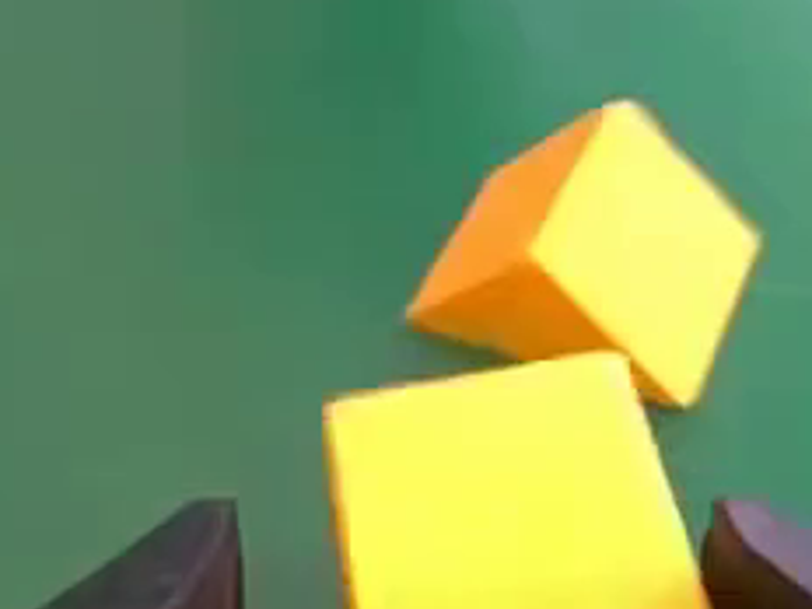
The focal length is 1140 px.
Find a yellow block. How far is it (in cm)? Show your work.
Position in the image: (509, 526)
Endpoints: (349, 604), (686, 542)
Span in the image = √((686 − 349)² + (604 − 542)²) = 343 px
Actual span ≈ 3.0 cm
Depth = focal length × actual span ÷ span in the image = 1140 × 3.0 ÷ 343 = 10.0 cm
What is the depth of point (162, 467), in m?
0.146
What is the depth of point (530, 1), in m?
0.196
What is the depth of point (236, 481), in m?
0.143
